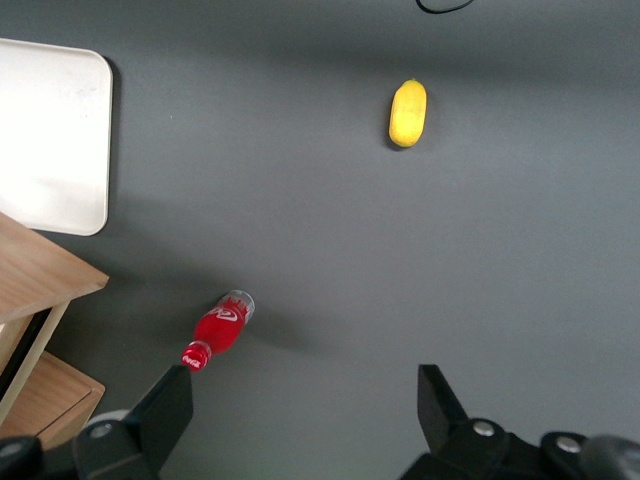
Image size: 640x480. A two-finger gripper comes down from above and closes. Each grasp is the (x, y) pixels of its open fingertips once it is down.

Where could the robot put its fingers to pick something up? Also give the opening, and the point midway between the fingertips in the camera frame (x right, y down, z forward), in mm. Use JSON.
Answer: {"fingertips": [[383, 112], [427, 118]], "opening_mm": 63, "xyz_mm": [113, -175, 537]}

